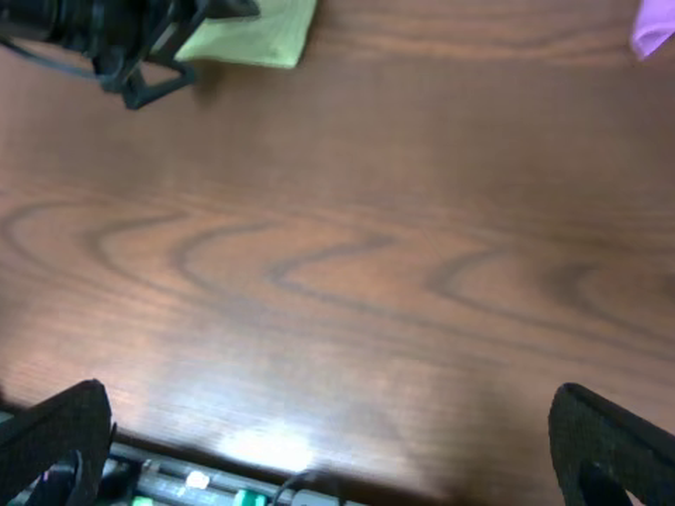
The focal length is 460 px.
Estimate depth: the point at (478, 132). Tell me briefly. -> 404 mm from the camera.
Report the depth value at the point at (404, 390). Answer in a sentence. -> It's 361 mm away.
How much distance lies between the point at (526, 370) and the point at (28, 183), point to point? Tell me briefly. -> Roughly 514 mm in a straight line.
From the camera's point of view, is the point at (28, 183) or the point at (148, 419) farther away? Tell me briefly. -> Looks like the point at (28, 183).
Between the point at (218, 238) and the point at (526, 370), which is further from where the shot was taken? Answer in a sentence. -> The point at (218, 238) lies farther out.
